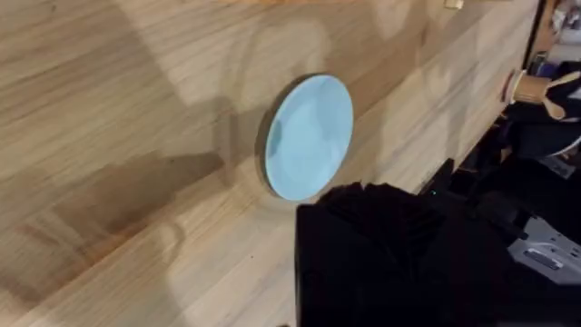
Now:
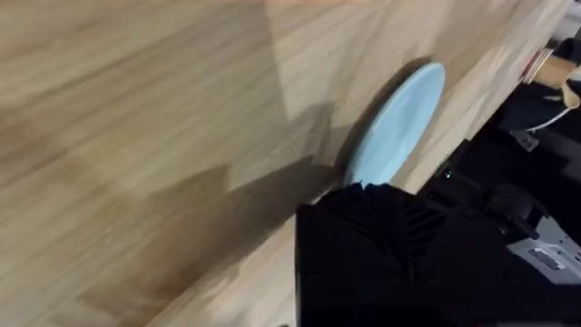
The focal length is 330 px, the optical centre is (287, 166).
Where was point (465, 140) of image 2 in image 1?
[449, 159]
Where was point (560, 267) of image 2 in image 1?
[559, 266]
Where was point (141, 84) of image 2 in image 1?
[73, 78]
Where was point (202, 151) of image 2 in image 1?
[122, 122]
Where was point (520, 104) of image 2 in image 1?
[536, 129]
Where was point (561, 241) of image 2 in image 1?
[553, 238]
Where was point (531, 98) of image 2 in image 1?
[546, 122]
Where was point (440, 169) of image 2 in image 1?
[426, 187]
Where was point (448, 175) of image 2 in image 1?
[434, 192]
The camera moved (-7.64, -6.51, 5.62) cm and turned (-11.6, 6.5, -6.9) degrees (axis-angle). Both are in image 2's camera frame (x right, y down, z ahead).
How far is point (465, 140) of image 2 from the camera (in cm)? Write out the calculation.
Match in image 1: (449, 159)
Lens distortion: small
Corrected for the turn = (449, 159) rotated by (11.6, -6.5, 6.9) degrees = (411, 110)
Disparity in x = 411 − 465 = -54 px
Pixels from centre = 411 − 287 = 124 px
Depth = (focal length × move right − pixels from centre × move ahead) / disparity = (330 × (-7.64) − 124 × 5.62) / (-54) = (-2521.2 − 696.88) / (-54) = -3218.08 / (-54) = 59.6 cm
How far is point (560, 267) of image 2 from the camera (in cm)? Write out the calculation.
Match in image 1: (559, 266)
Lens distortion: small
Corrected for the turn = (559, 266) rotated by (11.6, -6.5, 6.9) degrees = (483, 217)
Disparity in x = 483 − 560 = -77 px
Pixels from centre = 483 − 287 = 196 px
Depth = (focal length × move right − pixels from centre × move ahead) / disparity = (330 × (-7.64) − 196 × 5.62) / (-77) = (-2521.2 − 1101.52) / (-77) = -3622.72 / (-77) = 47.0 cm
